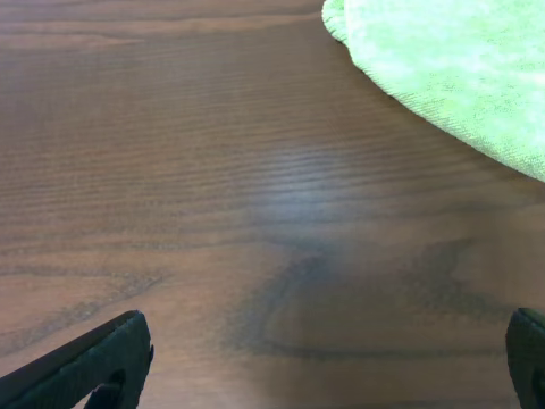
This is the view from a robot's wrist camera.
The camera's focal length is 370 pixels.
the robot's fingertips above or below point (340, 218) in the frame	below
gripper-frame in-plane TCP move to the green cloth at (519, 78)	right by 117 mm and up by 48 mm
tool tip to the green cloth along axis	159 mm
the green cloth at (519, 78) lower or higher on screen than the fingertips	higher
